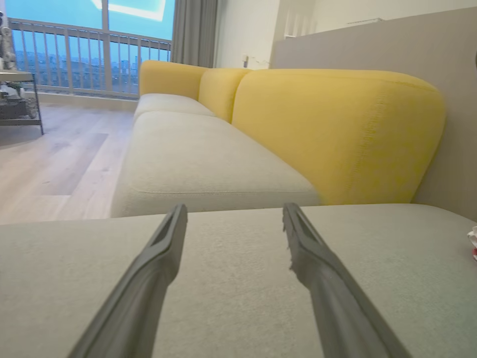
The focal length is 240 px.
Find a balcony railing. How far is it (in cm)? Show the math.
Position in the image: (84, 60)
Edge pixels: (82, 94), (90, 27)
Size in pixels = √((90 - 82)² + (94 - 27)²) = 67 px
Actual size ≈ 86.7 cm
Depth = focal length × actual size / size in pixels = 240 × 86.7 / 67 = 310.6 cm
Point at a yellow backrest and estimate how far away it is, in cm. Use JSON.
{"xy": [349, 123], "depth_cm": 67.8}
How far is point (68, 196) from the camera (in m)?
1.140
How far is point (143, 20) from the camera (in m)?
3.260
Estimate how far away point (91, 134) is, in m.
2.124
